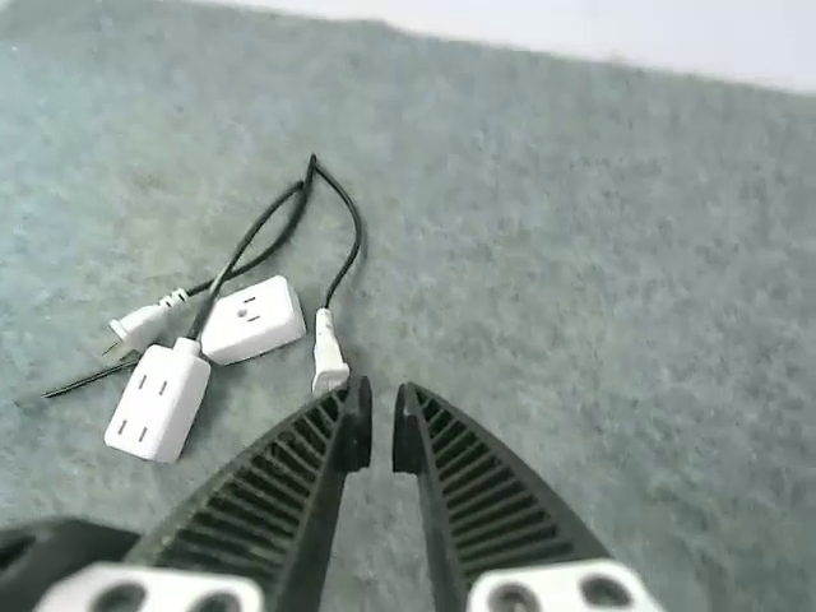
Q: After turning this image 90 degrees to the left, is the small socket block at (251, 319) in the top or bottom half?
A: Bottom.
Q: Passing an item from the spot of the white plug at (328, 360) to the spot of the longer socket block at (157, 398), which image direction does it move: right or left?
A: Left.
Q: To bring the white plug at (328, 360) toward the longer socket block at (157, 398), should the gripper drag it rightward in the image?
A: No.
